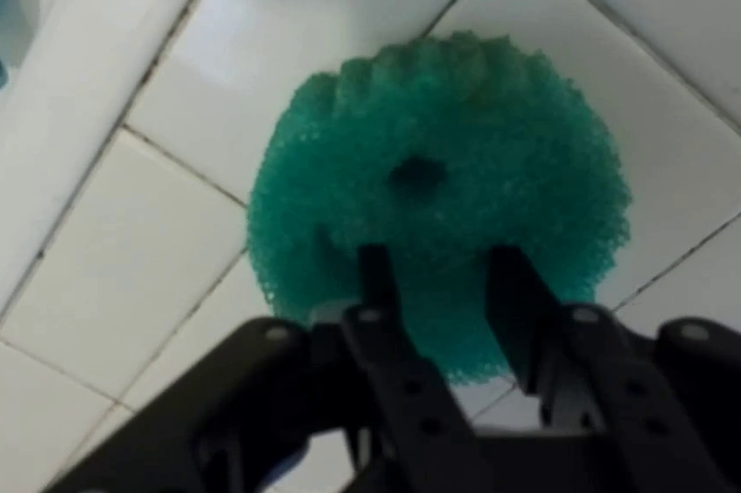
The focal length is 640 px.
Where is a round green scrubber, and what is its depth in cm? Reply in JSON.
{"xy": [440, 156], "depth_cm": 14.9}
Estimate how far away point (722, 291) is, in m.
0.21
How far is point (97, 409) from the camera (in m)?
0.26
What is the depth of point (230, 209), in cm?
21.0
